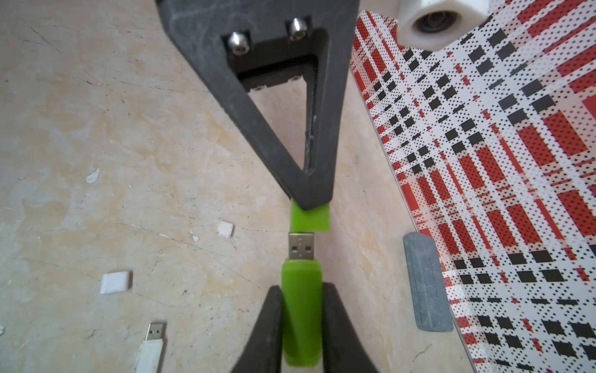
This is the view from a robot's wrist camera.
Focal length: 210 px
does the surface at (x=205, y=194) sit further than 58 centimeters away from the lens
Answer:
Nope.
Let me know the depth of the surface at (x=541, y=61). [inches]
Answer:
Around 13.8 inches.
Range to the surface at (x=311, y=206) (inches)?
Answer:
Around 3.6 inches.
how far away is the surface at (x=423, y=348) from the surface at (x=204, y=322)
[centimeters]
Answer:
Around 37.4 centimeters.
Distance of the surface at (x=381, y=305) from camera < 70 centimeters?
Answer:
Yep.
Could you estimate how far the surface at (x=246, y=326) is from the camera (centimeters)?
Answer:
Around 24.1 centimeters.
